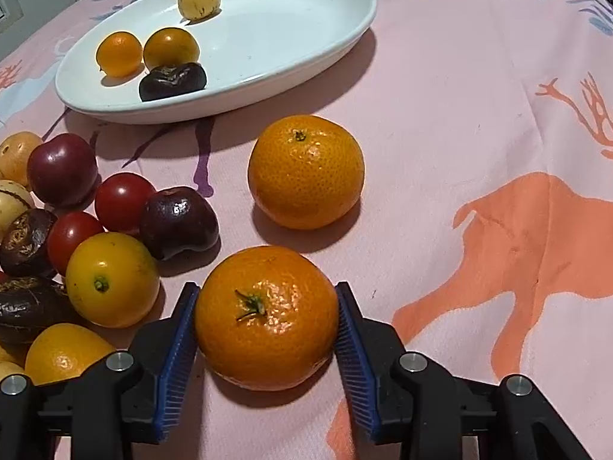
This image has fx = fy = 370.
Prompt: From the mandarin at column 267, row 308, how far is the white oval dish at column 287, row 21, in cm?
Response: 26.1 cm.

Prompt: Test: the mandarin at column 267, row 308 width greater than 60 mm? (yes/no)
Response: No.

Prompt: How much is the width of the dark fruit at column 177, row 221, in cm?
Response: 3.1 cm.

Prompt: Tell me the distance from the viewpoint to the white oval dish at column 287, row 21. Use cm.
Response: 28.5 cm.

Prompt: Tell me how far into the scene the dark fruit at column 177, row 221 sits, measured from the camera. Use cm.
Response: 14.1 cm.

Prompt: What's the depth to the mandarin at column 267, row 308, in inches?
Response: 3.7 in.

